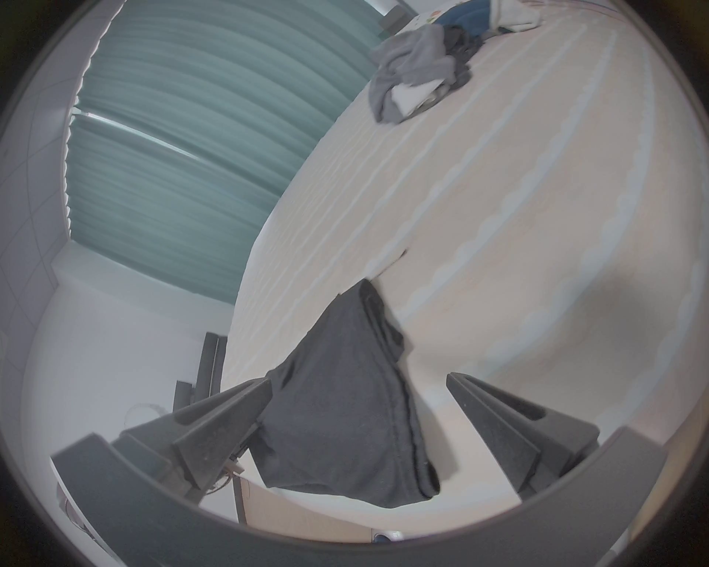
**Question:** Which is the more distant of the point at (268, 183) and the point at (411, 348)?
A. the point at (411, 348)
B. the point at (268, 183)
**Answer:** B

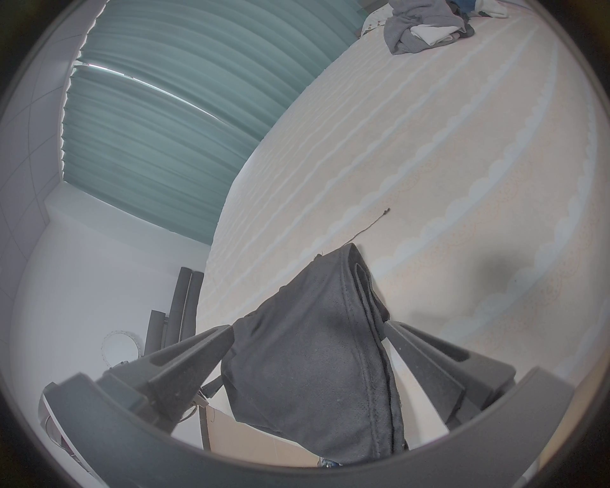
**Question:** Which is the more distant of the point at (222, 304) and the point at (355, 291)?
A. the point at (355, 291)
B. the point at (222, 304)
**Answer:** B

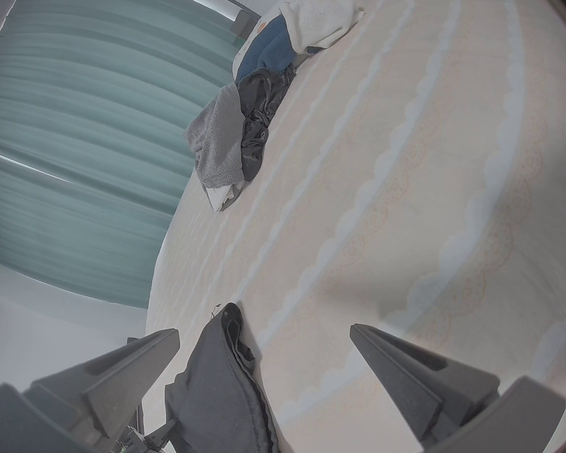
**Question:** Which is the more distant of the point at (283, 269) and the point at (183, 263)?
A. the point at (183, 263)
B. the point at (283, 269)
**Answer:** A

